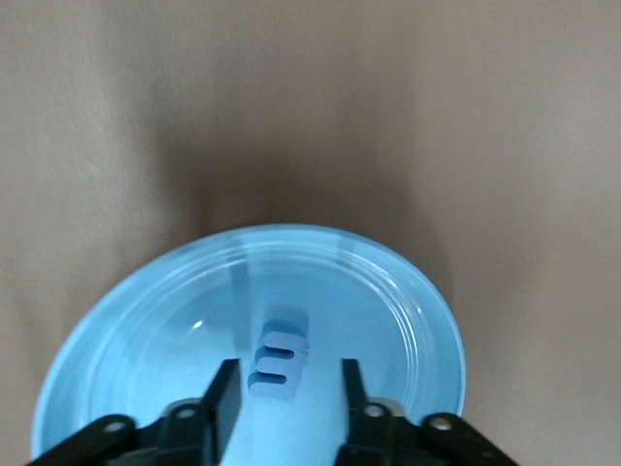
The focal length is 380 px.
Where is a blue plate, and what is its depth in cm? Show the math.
Pixel: (149, 347)
Edges: (63, 345), (461, 345)
Size in the image = 461 - 63 = 398 px
Actual size ≈ 17.7 cm
Distance = focal length · actual size / size in the image = 380 · 17.7 / 398 = 16.9 cm
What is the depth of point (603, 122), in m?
0.207
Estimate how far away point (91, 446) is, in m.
0.099
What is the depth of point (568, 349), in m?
0.241
